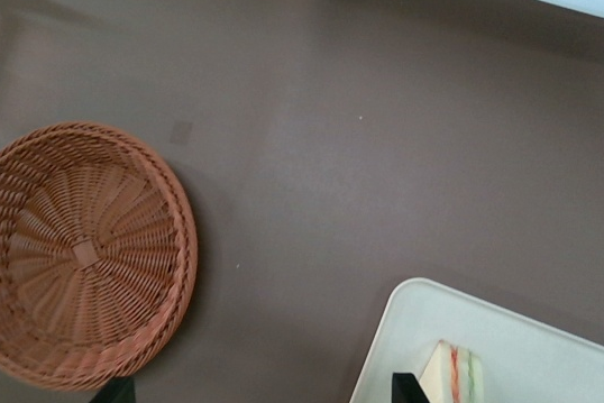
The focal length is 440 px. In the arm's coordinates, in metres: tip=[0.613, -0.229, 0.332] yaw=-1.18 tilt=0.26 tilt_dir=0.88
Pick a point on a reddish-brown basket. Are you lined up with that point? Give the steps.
Reddish-brown basket: pixel (71, 254)
Spot straight below the gripper: (317, 284)
Gap right in the image ≈ -0.292 m
Gap up in the image ≈ 0.038 m
Image right, in the arm's axes = (cos(yaw), sin(yaw)) = (cos(-1.18), sin(-1.18)) = (0.381, -0.925)
Image up, in the arm's axes = (-sin(yaw), cos(yaw)) = (0.925, 0.381)
Move = gap right × image right + gap up × image up = -0.292 × (0.381, -0.925) + 0.038 × (0.925, 0.381) = (-0.076, 0.285) m
Target = tip + move = (0.613, -0.229) + (-0.076, 0.285) = (0.537, 0.056) m
Length of the move = √((-0.076)² + 0.285²) = 0.295 m
Lined up (within 0.02 m)? 0.295 ≥ 0.02, so no
